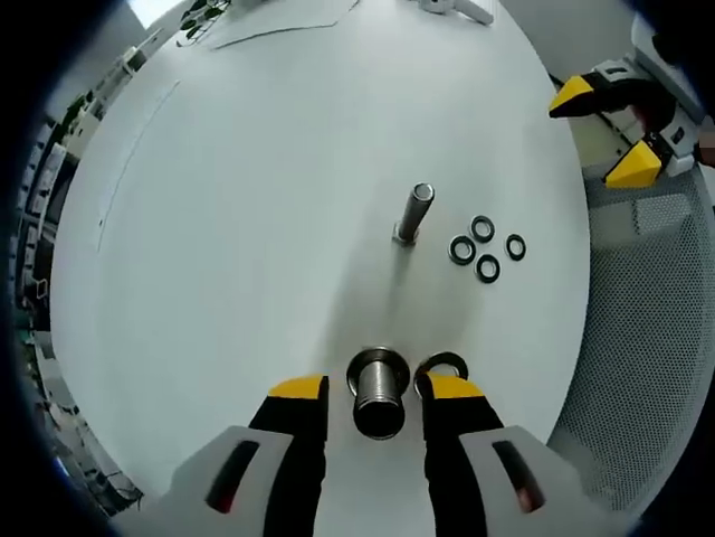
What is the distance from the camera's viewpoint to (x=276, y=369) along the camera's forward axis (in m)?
0.140

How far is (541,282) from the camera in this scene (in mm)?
146

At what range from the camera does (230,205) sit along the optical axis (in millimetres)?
154

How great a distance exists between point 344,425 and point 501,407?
0.378 ft

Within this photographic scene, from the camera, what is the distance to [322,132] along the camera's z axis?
0.160 m

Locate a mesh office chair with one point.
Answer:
(648,324)

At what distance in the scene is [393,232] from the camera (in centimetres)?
15.0

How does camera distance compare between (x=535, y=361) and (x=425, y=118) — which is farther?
(x=425, y=118)

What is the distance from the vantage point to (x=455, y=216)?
15.1 centimetres

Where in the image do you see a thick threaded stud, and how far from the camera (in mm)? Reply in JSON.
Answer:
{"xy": [378, 392], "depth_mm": 84}

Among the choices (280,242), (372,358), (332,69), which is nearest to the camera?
(372,358)

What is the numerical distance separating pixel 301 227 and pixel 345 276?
45mm

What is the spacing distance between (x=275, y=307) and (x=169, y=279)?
11.2 centimetres

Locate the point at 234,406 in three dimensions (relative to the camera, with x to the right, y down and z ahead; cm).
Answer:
(-10.5, 10.3, 13.6)

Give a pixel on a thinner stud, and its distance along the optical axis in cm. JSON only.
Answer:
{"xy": [412, 213], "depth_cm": 10.8}

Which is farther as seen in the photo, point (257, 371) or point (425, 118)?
point (425, 118)

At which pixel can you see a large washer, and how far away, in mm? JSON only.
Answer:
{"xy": [442, 365], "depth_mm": 139}

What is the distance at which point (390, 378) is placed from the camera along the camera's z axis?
0.339 ft

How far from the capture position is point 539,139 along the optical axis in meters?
0.162

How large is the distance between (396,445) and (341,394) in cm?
5.7

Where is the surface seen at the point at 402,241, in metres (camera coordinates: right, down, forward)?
(0.020, -0.019, 0.148)
